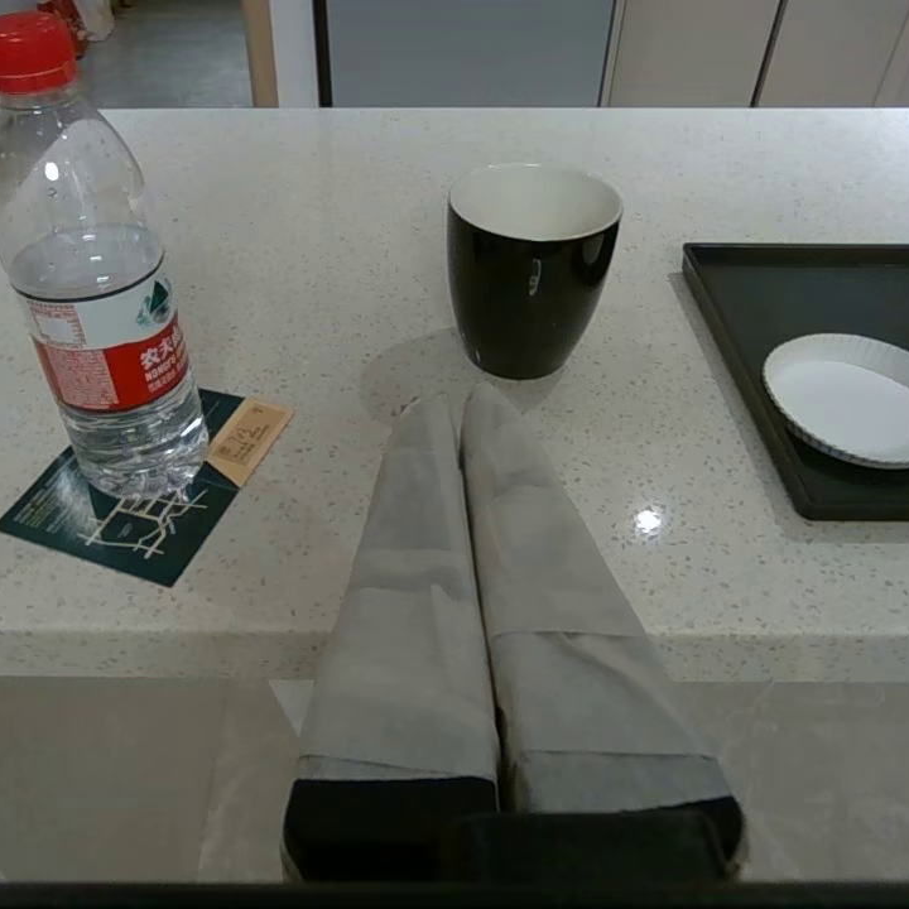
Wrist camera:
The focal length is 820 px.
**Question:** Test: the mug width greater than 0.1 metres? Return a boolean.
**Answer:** false

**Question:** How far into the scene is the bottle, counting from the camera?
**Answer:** about 0.30 metres

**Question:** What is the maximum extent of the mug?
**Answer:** about 0.12 metres

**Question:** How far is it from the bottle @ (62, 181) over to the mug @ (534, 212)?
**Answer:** about 0.28 metres

